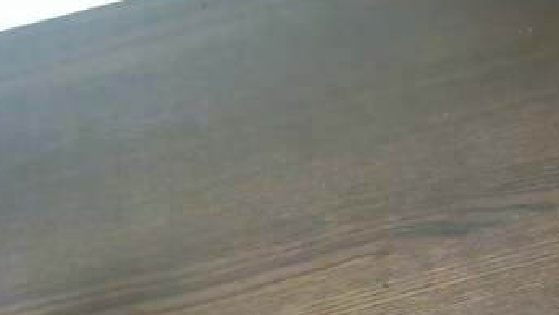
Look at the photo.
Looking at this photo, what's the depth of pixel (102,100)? 44.1 cm.
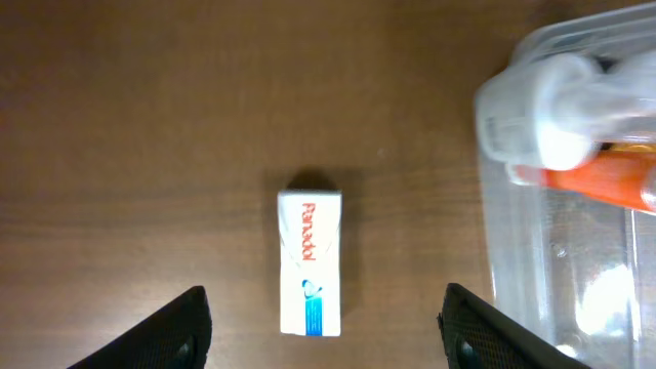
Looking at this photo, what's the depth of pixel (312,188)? 29.3 cm.
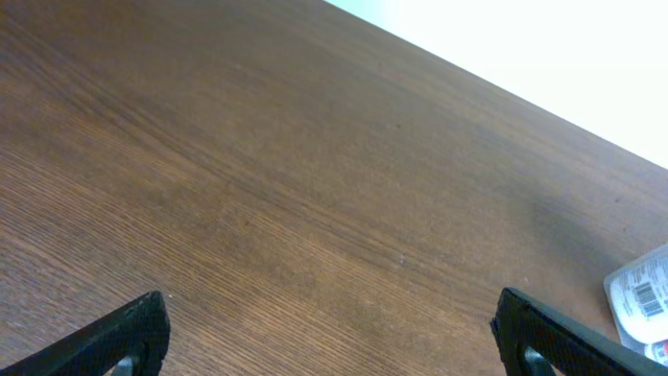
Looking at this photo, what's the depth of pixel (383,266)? 25.7 cm.
